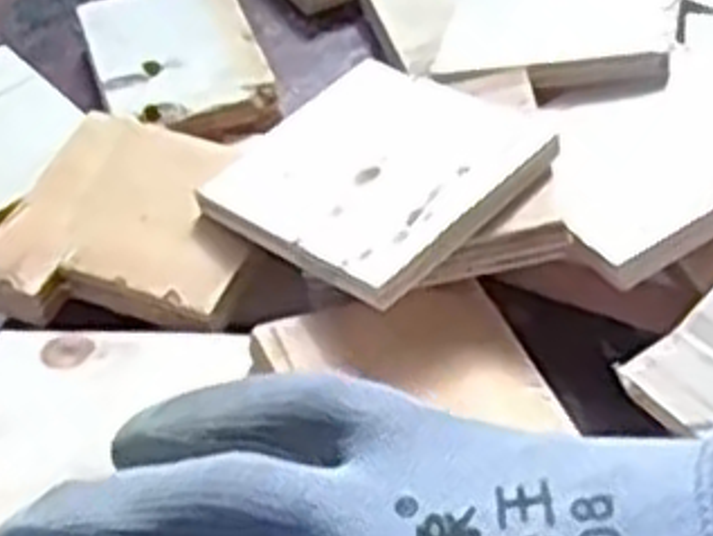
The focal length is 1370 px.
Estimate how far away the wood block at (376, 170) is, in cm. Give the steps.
Edge pixels: (196, 196), (558, 139)
True size ≈ 12.6 cm
Apparent size = √((558 - 196)² + (196 - 139)²) = 366 px
Distance from the camera = focal length × true size / apparent size = 1370 × 12.6 / 366 = 47.2 cm
